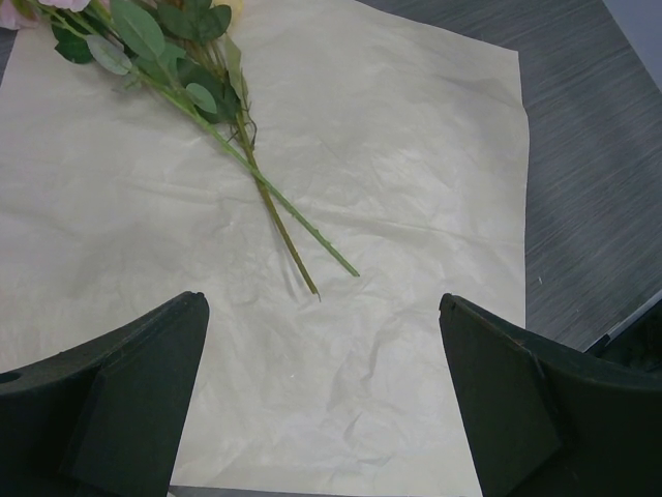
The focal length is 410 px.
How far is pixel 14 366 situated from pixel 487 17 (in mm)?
648

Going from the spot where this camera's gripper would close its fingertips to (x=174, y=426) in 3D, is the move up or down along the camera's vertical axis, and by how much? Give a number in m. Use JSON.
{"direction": "down", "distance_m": 0.033}

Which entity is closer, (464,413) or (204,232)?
(464,413)

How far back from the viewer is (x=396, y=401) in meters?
0.40

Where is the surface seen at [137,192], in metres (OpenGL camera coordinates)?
(-0.184, 0.055, -0.381)

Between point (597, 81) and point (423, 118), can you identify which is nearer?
point (423, 118)

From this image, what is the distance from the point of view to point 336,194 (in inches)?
16.87

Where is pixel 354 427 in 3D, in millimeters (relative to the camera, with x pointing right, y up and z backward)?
(21, -167, -383)

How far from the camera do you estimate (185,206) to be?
0.39 meters

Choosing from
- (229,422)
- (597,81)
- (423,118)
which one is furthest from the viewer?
(597,81)

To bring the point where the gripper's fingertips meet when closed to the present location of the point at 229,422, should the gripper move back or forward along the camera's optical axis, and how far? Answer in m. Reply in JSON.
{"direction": "forward", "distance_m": 0.208}

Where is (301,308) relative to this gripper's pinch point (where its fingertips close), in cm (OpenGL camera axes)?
(-2.6, -3.7, -24.6)

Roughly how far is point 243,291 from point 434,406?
222mm

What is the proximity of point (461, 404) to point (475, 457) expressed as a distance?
0.052 feet

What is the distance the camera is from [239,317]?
0.38 meters

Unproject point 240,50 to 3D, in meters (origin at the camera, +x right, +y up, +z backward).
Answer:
(-0.099, 0.217, -0.436)

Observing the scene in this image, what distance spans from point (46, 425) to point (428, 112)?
480mm

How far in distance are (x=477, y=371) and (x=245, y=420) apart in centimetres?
29.9

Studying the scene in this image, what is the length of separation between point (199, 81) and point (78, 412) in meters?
0.38

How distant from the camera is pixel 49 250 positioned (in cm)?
35.1

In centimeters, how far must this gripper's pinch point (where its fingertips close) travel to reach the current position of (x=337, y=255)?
26.4

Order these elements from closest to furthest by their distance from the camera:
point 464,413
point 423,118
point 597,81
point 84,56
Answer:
1. point 464,413
2. point 84,56
3. point 423,118
4. point 597,81

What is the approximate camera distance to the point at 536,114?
0.52 meters

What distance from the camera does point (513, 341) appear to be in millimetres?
95

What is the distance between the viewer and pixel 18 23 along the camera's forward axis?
377 millimetres

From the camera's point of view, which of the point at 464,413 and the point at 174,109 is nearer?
the point at 464,413

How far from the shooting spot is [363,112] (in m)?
0.46
